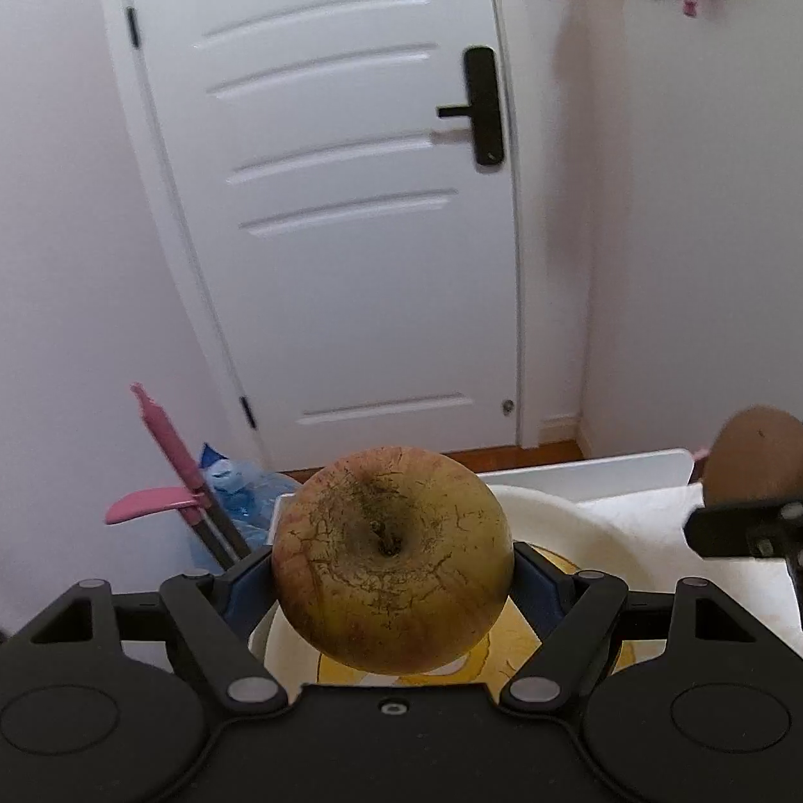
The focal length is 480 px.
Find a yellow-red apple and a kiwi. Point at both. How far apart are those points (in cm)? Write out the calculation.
Yellow-red apple: pixel (393, 559), depth ≈ 12.1 cm
Kiwi: pixel (763, 456), depth ≈ 12.3 cm
Offset across the image ≈ 12.4 cm
Depth offset = 12.3 - 12.1 = 0.2 cm
Straight-line distance = √(offset across the image² + depth offset²) = √(12.4² + 0.2²) = 12.4 cm
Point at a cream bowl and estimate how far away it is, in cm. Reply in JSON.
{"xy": [587, 532], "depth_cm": 24.6}
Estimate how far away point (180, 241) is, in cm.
96.9
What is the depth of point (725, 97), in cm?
38.7
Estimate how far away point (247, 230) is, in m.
0.981
